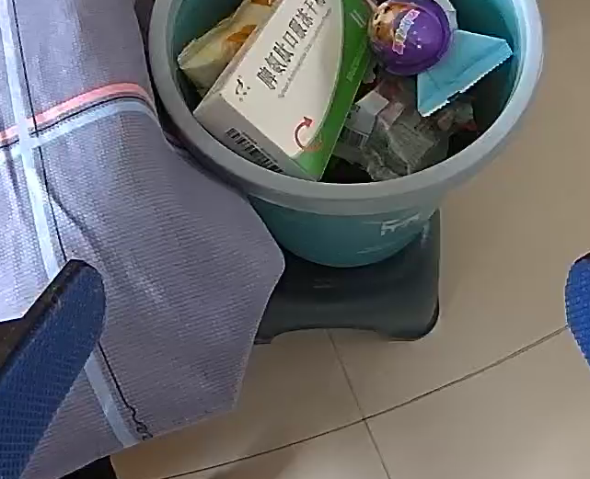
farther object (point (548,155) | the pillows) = Not in this picture
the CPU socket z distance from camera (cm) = No CPU socket in view
purple egg-shaped toy position in the image = (412,37)
light blue wrapper (x, y) = (458,70)
closer one (point (60,138), point (528,196)) = point (60,138)
